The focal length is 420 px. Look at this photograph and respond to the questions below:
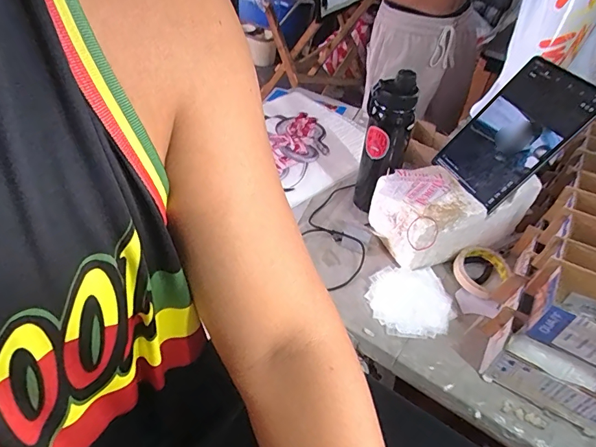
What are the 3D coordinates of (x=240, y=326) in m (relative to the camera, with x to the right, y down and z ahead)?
(-0.036, 0.064, 0.265)

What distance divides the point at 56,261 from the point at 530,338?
0.59 metres

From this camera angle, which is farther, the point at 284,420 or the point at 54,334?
the point at 284,420

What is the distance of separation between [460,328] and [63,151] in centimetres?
63.0

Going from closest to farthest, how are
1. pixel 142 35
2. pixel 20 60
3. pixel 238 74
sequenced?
pixel 20 60 < pixel 142 35 < pixel 238 74

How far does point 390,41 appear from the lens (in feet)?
3.97

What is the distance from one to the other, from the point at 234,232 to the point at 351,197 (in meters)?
0.64

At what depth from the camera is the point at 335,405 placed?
27.6 cm

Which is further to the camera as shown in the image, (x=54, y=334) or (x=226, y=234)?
(x=226, y=234)

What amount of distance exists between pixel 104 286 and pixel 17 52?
10.8 cm

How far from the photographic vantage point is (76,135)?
18.0cm

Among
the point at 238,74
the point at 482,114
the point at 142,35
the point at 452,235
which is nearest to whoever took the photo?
the point at 142,35

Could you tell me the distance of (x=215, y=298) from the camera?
25.9cm

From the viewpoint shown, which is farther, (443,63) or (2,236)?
(443,63)

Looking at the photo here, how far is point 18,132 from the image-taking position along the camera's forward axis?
0.17m

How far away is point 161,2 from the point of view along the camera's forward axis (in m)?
0.20

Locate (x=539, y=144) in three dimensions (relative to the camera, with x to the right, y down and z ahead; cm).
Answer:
(40.0, -13.0, 70.3)

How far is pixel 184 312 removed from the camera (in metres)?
0.28

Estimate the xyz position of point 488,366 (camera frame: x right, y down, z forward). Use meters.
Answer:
(0.265, 0.199, 0.590)

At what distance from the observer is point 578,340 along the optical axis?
1.703ft

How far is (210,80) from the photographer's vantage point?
0.716 feet

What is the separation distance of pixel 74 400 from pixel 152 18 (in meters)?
0.21

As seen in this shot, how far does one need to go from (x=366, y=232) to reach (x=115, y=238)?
1.980 feet
